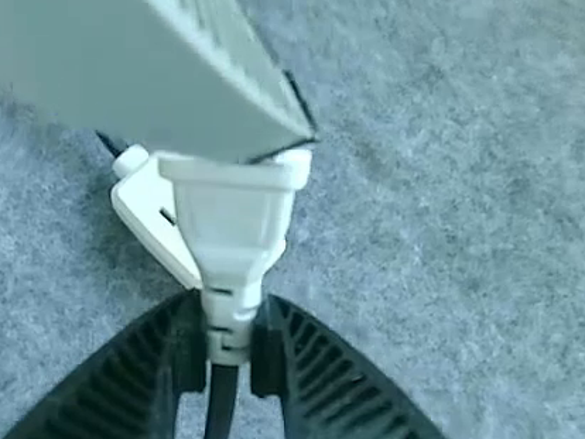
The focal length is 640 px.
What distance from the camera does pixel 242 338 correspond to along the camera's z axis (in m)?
0.12

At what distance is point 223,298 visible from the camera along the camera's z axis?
11.9cm

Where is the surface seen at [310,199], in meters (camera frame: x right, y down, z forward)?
(0.006, -0.007, 0.210)

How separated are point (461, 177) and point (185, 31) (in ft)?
0.55

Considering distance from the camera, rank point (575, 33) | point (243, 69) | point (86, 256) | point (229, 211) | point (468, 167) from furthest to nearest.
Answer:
point (575, 33)
point (468, 167)
point (86, 256)
point (229, 211)
point (243, 69)

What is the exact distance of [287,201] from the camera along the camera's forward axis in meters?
0.11

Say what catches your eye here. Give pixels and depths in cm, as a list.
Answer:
- white plastic two-prong plug (229, 216): 11.0 cm

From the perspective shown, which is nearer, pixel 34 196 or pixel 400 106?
pixel 34 196

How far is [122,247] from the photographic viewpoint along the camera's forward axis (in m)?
0.20

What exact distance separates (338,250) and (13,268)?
0.10m

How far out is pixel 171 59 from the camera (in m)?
0.07

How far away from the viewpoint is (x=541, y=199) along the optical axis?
0.22 meters

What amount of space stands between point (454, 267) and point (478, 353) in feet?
0.09

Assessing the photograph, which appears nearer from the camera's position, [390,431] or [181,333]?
[390,431]

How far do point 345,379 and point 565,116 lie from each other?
168 mm

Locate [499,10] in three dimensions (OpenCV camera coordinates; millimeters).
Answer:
(78, -79, 240)

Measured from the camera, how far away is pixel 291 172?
0.11 metres

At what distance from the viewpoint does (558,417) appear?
20.1cm
